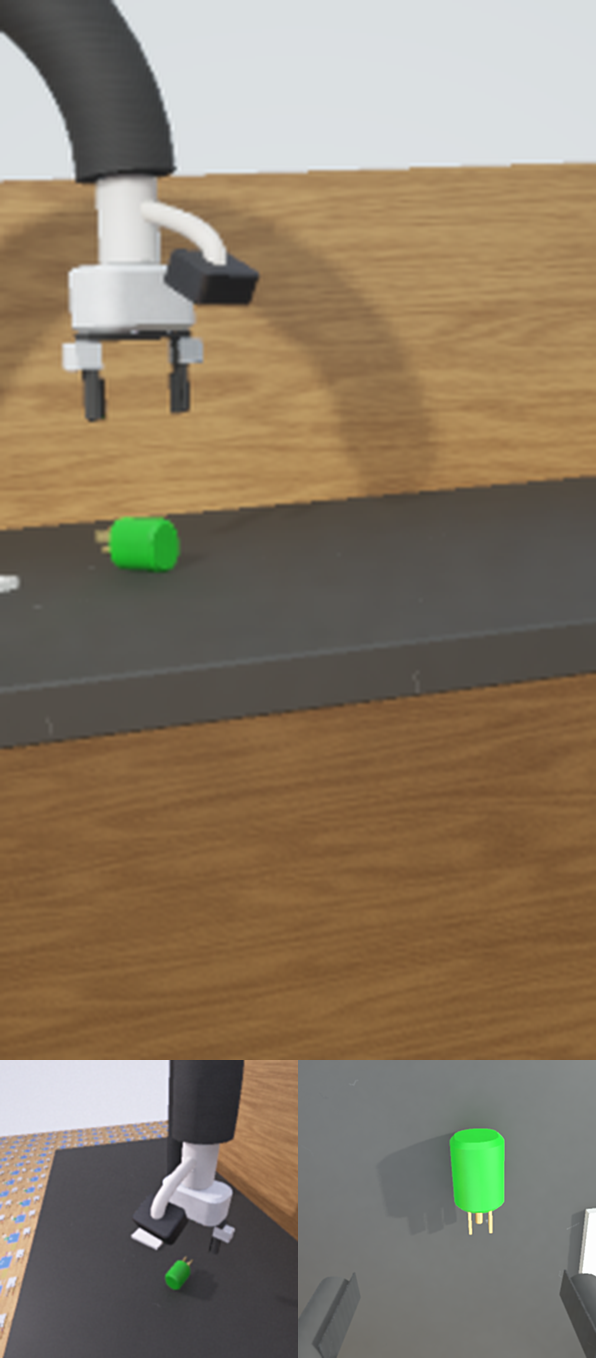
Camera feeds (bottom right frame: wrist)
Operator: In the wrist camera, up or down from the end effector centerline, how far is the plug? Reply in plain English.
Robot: The vertical component of the plug's offset from the gripper axis, in the wrist image, is 1.5 cm up.
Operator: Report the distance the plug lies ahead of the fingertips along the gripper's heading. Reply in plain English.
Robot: The along-axis distance from the fingertips to the plug works out to 6.9 cm.
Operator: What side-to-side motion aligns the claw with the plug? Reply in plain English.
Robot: For the fingers to line up with the plug, the hand should shift 1.0 cm right.
